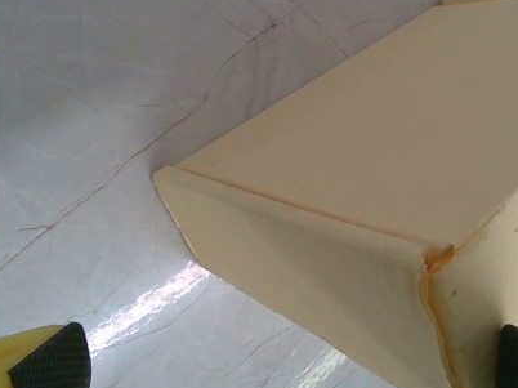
[request] Please give the three-axis offset from the jaws to the box seen at (423, 173).
[reply] right by 2.6 cm, up by 2.7 cm, forward by 2.0 cm
